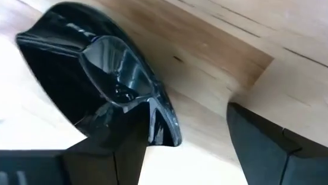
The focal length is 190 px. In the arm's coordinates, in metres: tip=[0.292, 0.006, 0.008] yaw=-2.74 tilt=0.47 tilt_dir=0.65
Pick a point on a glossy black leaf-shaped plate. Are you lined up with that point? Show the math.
Glossy black leaf-shaped plate: pixel (96, 78)
Going straight down, the gripper lands at: (195, 108)
Gap right in the image ~ -0.052 m
Gap up in the image ~ 0.018 m
Image right, in the arm's axes = (cos(yaw), sin(yaw)) = (cos(-2.74), sin(-2.74)) = (-0.920, -0.391)
Image up, in the arm's axes = (-sin(yaw), cos(yaw)) = (0.391, -0.920)
Move = gap right * image right + gap up * image up = -0.052 * (-0.920, -0.391) + 0.018 * (0.391, -0.920) = (0.055, 0.004) m
Target = tip + move = (0.292, 0.006) + (0.055, 0.004) = (0.347, 0.010) m
Length of the move = sqrt(0.055**2 + 0.004**2) = 0.055 m
Lined up (within 0.02 m)? 0.055 >= 0.02, so no
